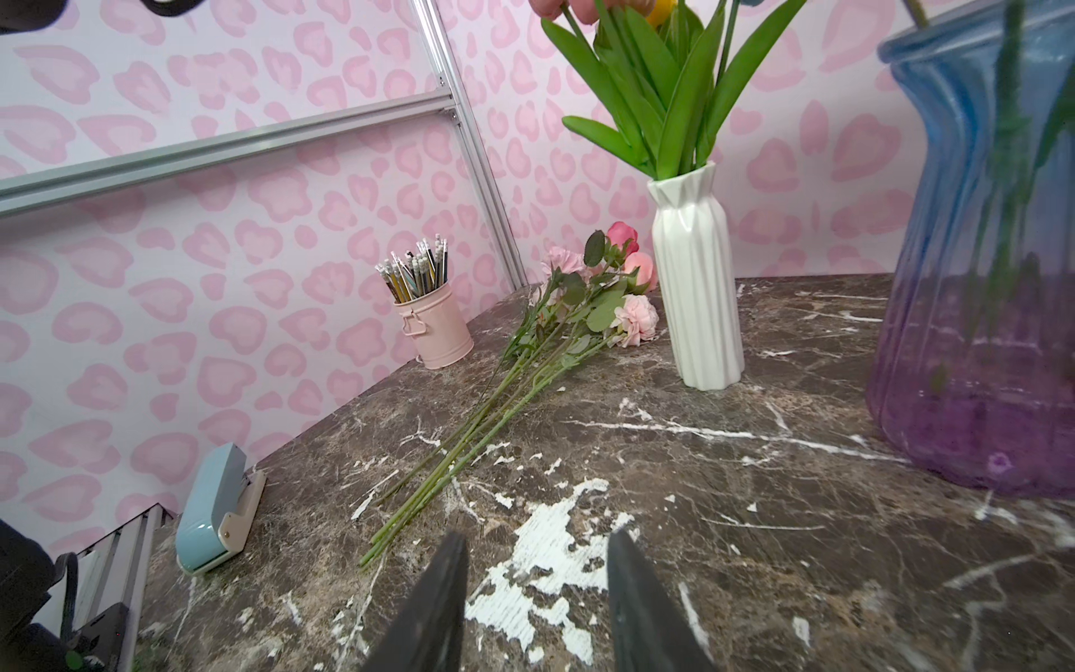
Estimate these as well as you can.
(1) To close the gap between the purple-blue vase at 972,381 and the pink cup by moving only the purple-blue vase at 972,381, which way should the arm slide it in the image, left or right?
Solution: left
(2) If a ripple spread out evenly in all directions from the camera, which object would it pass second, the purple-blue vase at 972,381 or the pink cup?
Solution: the pink cup
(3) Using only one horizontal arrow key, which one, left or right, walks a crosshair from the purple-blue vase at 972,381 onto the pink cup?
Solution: left
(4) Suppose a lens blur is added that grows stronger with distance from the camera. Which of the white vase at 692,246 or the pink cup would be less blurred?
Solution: the white vase
